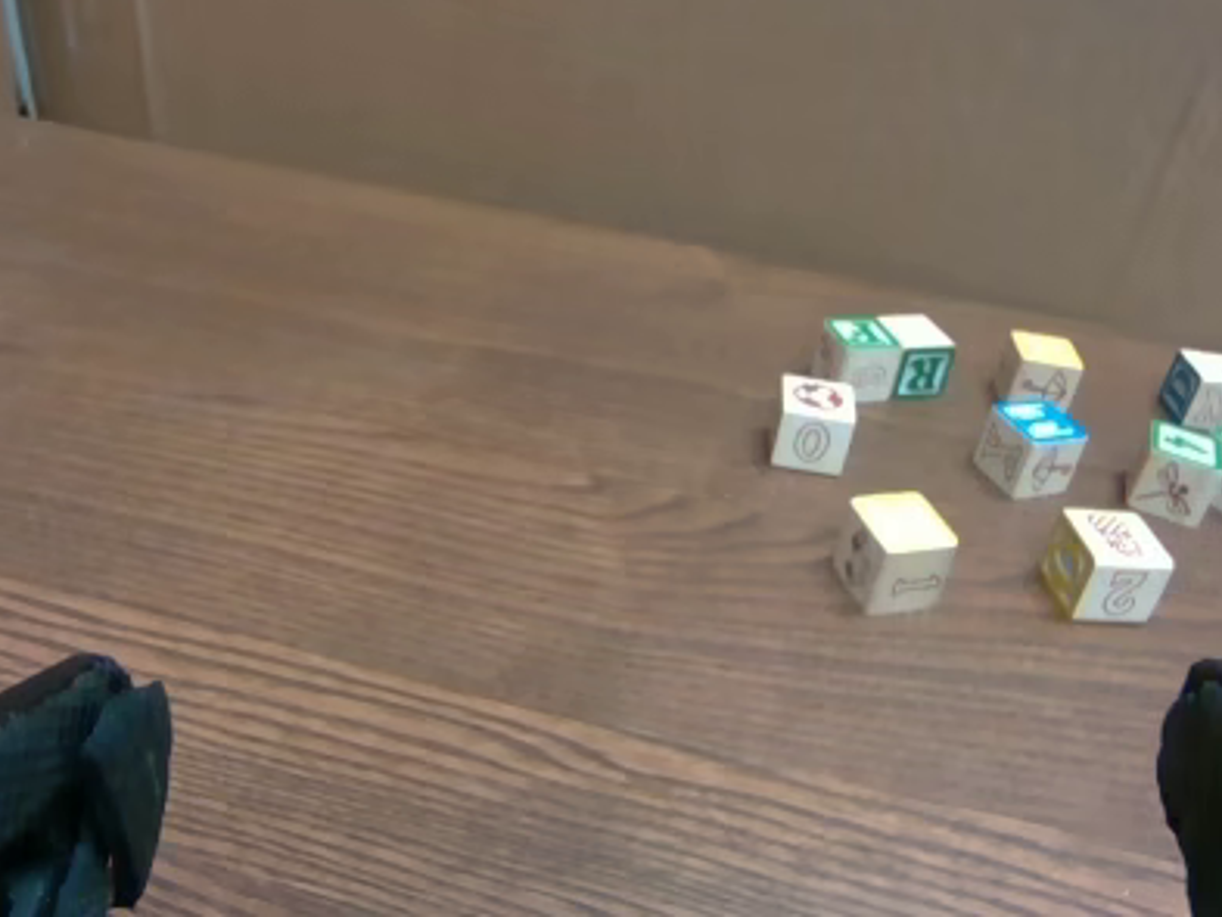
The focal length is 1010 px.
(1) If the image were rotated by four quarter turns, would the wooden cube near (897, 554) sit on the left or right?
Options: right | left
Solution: right
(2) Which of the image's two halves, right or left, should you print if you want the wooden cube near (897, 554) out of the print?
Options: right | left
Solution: left
